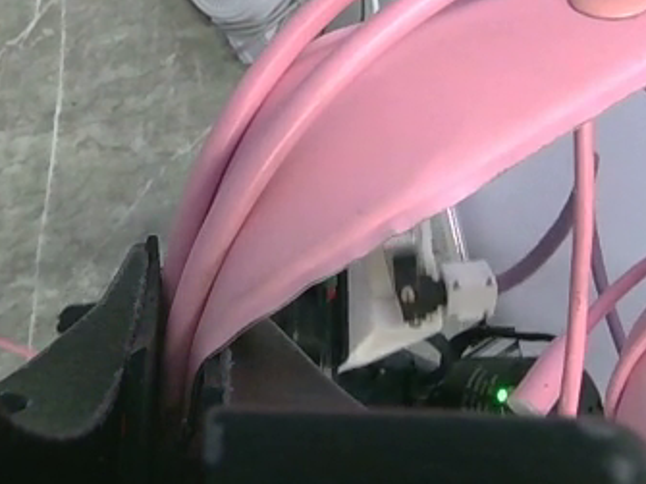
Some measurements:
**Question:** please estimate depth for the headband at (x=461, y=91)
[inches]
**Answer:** 3.8 inches, roughly.

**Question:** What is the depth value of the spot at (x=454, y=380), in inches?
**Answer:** Maybe 14.7 inches.

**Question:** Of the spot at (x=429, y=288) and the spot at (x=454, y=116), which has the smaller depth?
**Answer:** The spot at (x=454, y=116) is the nearer one.

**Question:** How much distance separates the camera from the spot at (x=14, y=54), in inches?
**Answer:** Somewhere near 19.5 inches.

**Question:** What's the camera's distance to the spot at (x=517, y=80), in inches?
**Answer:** 3.7 inches or so.

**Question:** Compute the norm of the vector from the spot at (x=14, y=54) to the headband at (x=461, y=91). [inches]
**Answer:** Around 18.7 inches, point to point.

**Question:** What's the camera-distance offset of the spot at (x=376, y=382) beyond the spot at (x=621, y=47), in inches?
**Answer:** 10.8 inches, approximately.

